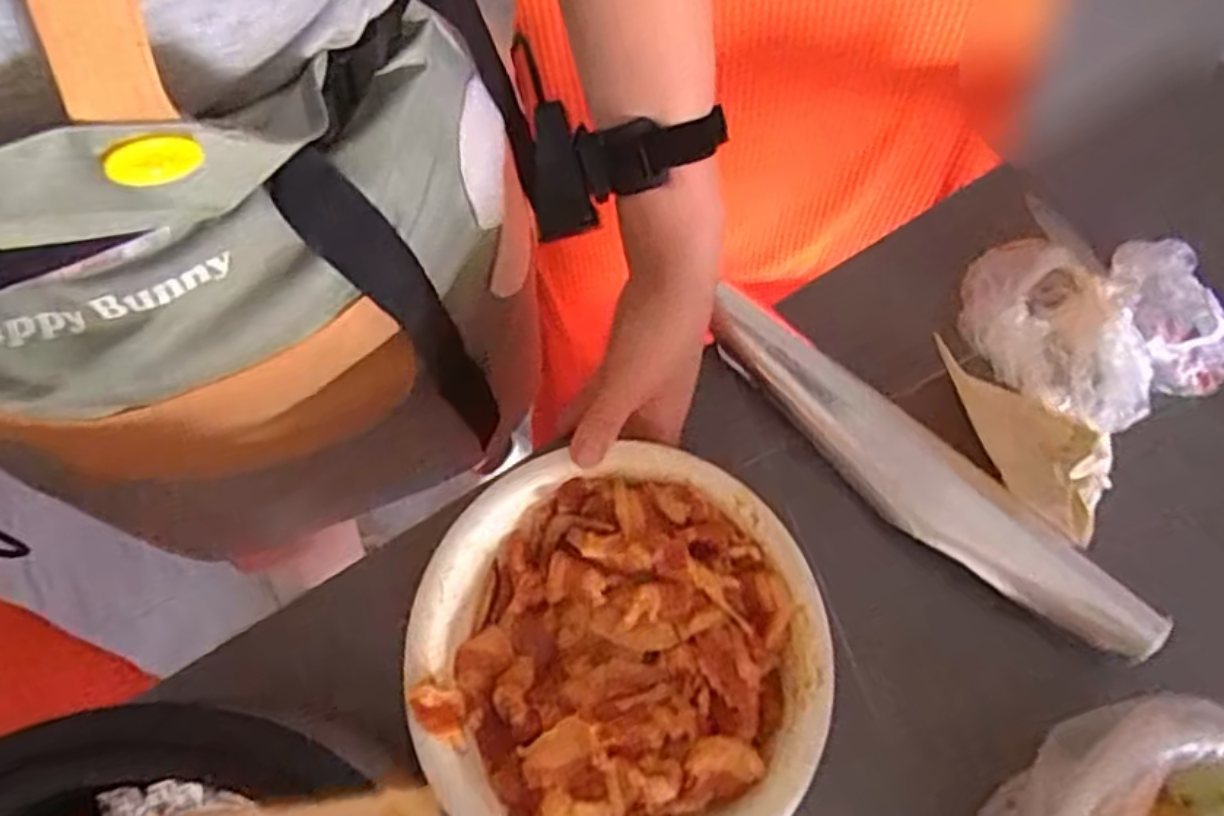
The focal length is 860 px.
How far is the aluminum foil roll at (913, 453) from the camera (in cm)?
50.3
